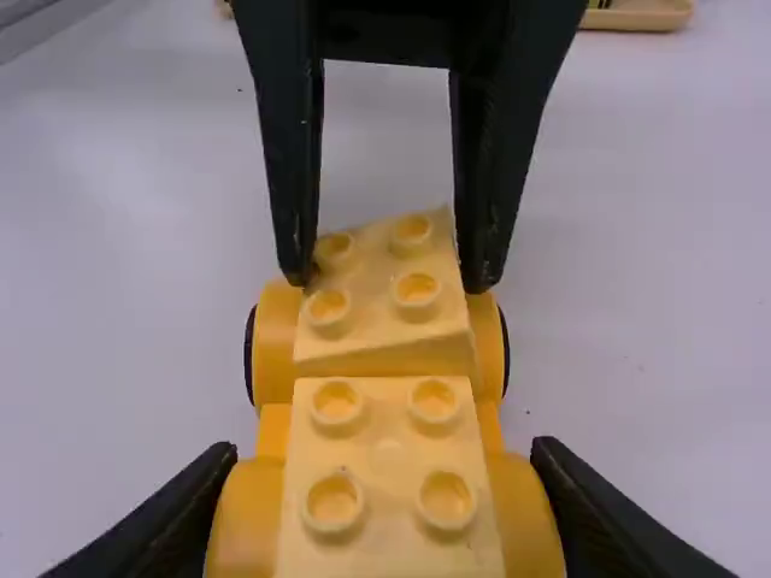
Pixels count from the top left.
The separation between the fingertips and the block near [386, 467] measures 1 inch.
